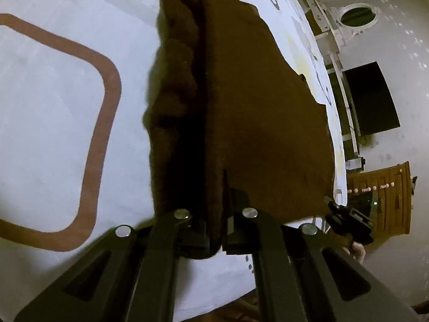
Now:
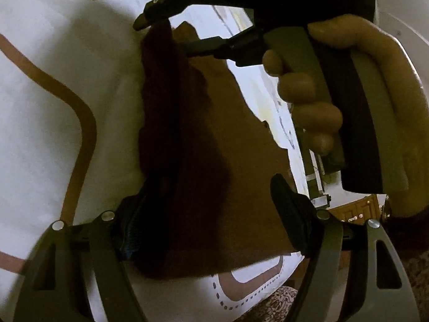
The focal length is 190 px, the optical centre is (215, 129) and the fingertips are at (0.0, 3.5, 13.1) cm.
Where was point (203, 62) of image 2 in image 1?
[233, 10]
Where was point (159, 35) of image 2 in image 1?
out of view
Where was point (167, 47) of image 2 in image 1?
out of view
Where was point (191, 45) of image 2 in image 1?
out of view
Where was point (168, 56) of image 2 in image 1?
[192, 5]
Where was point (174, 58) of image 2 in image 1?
[200, 6]
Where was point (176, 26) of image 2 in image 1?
out of view
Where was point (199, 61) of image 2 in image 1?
[228, 9]
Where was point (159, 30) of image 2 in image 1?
out of view
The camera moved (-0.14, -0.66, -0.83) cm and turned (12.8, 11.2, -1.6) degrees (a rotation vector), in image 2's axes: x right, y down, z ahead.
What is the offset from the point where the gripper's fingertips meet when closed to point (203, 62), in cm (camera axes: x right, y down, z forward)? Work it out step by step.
Same point in image 1: (233, 10)
Lens distortion: too large to triangulate
Depth: about 21.4 cm
Right of the camera: about -1.4 cm
Down from the camera: about -7.8 cm
Offset = (right, down, depth) - fingertips = (-1.4, -7.8, 21.4) - (0.0, 3.5, 13.1) = (-1.4, -11.3, 8.3) cm
Is that point where the fingertips would close? no
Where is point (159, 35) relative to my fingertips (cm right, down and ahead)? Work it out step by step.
Same point in image 1: out of view, so can't triangulate
Depth: about 14.0 cm
Right of the camera: about -4.7 cm
Down from the camera: about -7.8 cm
Offset = (right, down, depth) - fingertips = (-4.7, -7.8, 14.0) - (0.0, 3.5, 13.1) = (-4.7, -11.3, 0.9) cm
Is that point where the fingertips would close? no
